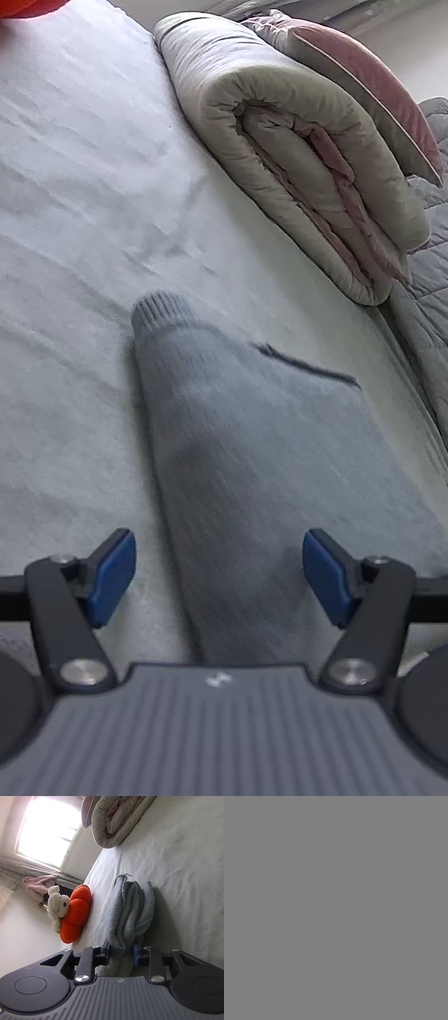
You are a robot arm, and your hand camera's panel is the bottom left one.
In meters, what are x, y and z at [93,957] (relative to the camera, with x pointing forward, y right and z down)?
(0.082, -0.013, 0.033)

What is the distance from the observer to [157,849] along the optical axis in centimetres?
27.2

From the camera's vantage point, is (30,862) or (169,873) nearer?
(169,873)

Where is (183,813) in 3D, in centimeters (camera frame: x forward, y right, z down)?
(20.8, 16.6, -22.9)

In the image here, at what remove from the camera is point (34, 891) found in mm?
2136

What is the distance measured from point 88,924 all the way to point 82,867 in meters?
2.10

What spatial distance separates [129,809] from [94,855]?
1.91 metres

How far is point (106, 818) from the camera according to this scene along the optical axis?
0.54 metres

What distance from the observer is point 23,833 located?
186.5cm

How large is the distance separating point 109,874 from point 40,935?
1.98 m

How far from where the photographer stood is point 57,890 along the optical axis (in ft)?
2.10

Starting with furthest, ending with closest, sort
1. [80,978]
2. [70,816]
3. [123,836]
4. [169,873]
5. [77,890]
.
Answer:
1. [70,816]
2. [77,890]
3. [123,836]
4. [169,873]
5. [80,978]

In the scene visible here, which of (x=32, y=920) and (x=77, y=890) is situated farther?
(x=32, y=920)

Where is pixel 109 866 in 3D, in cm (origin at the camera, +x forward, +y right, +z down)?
(64.1, -1.3, -21.6)

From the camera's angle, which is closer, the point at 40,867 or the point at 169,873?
the point at 169,873

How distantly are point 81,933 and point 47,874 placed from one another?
217.4 centimetres

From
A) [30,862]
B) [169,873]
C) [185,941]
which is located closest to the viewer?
[185,941]

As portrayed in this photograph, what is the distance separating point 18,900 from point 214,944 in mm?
2845

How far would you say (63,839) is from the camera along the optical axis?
2.12 m

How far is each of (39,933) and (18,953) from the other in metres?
0.56

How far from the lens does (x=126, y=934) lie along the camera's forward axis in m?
0.13

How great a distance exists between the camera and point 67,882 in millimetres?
2387

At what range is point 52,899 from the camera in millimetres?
579
